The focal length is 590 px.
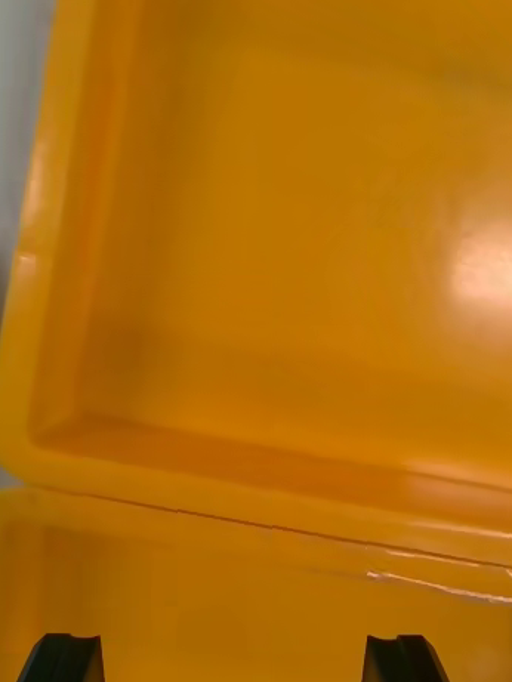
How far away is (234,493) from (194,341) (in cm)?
9.1

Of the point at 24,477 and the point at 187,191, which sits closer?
the point at 24,477

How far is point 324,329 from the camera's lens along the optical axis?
0.303 meters

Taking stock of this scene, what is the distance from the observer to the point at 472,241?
30.5 centimetres

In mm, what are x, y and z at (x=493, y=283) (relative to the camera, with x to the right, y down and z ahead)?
(122, -30, 306)

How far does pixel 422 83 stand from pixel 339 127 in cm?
4.7

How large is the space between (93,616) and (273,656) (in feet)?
0.322

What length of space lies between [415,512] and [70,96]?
0.222 m

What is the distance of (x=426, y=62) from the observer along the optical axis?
0.989 ft

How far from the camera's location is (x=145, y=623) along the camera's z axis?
30.1 cm

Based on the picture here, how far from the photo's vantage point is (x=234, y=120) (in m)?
0.298

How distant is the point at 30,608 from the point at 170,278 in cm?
18.7

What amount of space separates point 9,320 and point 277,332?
13.0 cm

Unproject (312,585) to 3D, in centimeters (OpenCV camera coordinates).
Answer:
(3.0, 13.0, 30.5)

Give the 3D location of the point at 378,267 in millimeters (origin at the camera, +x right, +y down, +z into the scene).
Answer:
(62, -38, 303)

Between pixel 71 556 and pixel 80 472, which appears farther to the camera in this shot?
pixel 71 556

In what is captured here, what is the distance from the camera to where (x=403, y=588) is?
1.008 feet

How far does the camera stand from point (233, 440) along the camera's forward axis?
0.301m

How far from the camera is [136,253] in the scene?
0.975 ft

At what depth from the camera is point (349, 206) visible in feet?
0.989
